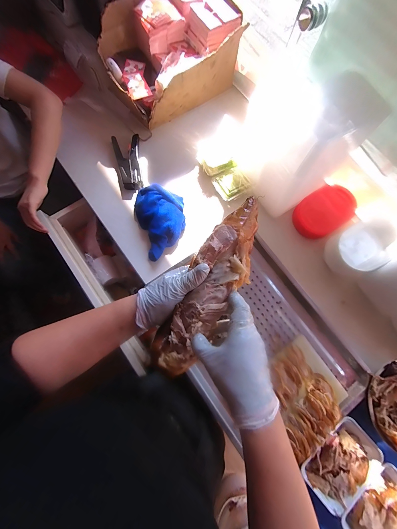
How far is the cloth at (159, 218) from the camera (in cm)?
60.9
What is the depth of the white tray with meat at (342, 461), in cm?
49.8
